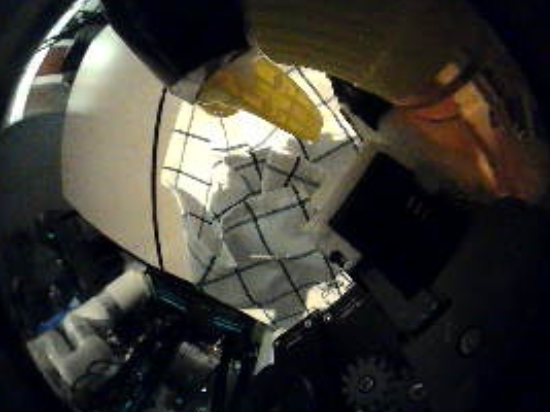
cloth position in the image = (254, 221)
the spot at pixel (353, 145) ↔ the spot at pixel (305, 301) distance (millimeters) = 213
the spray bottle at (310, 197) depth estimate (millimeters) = not in view
